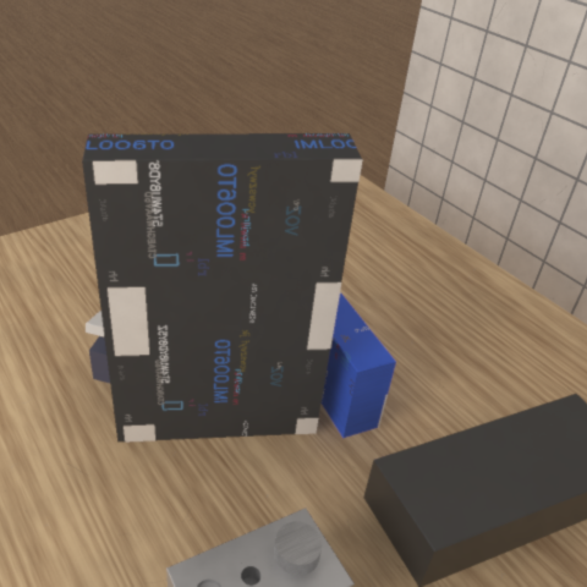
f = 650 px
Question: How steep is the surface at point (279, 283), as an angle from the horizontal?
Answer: about 90°

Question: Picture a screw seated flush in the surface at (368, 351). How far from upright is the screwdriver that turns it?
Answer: about 0°

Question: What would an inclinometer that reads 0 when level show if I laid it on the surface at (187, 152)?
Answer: about 0°

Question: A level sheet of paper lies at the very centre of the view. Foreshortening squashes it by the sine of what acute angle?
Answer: about 38°

